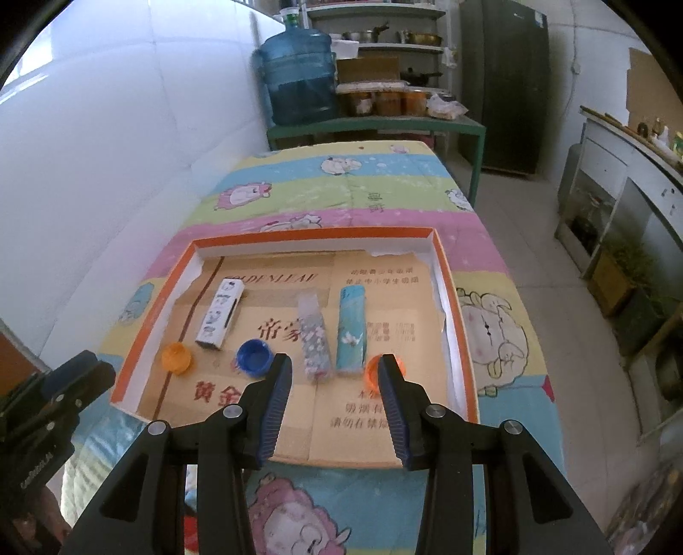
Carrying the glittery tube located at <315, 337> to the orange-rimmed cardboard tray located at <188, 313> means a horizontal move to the left in the frame.
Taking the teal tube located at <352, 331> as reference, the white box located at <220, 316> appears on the left side in the photo.
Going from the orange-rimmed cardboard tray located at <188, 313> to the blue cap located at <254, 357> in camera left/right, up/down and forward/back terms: 9 cm to the right, 3 cm down and 4 cm back.
